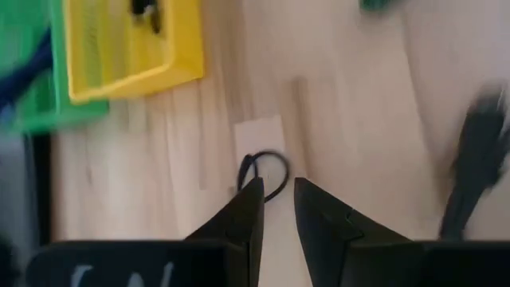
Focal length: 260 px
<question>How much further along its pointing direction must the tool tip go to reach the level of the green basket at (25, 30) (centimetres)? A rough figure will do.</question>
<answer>23 centimetres</answer>
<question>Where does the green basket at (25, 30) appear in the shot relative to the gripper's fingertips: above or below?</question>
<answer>above</answer>
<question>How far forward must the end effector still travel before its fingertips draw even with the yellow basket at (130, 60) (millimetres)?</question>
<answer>181 millimetres</answer>
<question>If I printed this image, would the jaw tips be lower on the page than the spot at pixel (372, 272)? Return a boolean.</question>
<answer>false</answer>
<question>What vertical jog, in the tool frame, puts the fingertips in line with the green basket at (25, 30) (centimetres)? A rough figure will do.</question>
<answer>8 centimetres up</answer>
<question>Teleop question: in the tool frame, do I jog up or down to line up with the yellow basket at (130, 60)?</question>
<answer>up</answer>
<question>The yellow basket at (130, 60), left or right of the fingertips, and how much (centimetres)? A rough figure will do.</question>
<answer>14 centimetres left</answer>
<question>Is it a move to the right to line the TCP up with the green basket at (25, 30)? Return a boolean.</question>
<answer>false</answer>
